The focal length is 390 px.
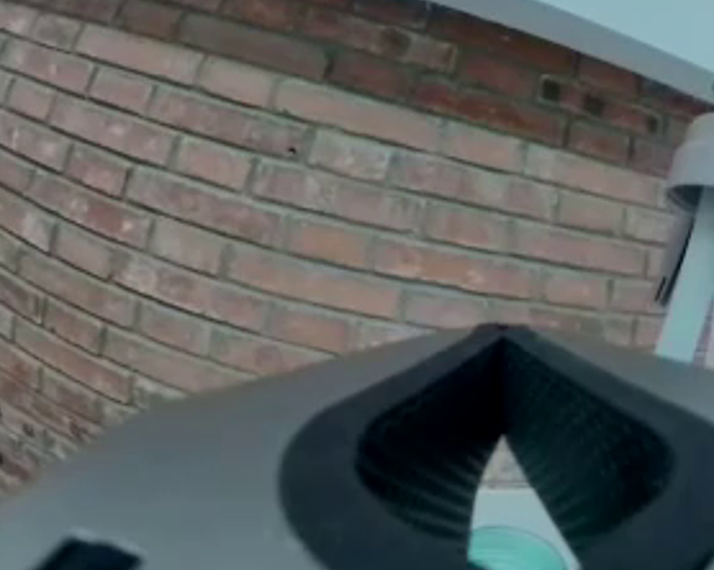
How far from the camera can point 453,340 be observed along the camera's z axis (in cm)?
10.9

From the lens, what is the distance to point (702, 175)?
0.469 ft

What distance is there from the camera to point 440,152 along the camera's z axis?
1.653ft

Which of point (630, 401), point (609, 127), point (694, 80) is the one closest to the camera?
point (630, 401)

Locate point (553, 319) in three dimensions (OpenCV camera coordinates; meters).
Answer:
(0.278, 0.065, 0.540)

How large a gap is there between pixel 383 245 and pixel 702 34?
1.776 ft

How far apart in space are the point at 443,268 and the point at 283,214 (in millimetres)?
225

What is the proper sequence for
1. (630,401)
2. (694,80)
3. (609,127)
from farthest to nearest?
(609,127)
(694,80)
(630,401)

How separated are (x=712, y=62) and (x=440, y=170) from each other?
423mm

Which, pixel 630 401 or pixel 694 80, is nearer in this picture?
pixel 630 401

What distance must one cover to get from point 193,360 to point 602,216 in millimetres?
627

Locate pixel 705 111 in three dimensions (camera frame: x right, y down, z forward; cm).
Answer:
(59.2, -26.2, 44.1)

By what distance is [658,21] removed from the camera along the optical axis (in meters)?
0.304

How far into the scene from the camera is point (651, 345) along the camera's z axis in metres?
0.540

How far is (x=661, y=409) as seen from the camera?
0.061 m

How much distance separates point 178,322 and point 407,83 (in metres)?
0.462

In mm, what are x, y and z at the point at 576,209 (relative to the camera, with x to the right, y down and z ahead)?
(315, -96, 503)

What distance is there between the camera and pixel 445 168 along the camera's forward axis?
20.00 inches

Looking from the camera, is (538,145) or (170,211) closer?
(538,145)

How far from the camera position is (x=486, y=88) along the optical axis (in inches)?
18.77

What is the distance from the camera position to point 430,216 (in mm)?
524

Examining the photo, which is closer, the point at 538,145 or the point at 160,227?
the point at 538,145

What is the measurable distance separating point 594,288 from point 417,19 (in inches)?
19.33
